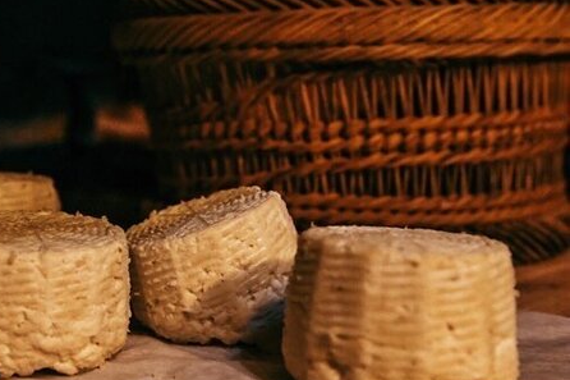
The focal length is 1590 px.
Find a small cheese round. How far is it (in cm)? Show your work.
Location: (400, 321)
Opposite edges: (285, 314), (515, 326)
Span in pixels = sqrt((515 - 285)^2 + (326 - 314)^2) = 230 px
Physical span ≈ 10.5 cm
Depth = focal length * physical span / span in pixels = 1590 * 10.5 / 230 = 72.6 cm
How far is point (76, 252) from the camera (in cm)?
78.0
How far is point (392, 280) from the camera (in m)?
0.719
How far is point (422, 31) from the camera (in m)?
0.937
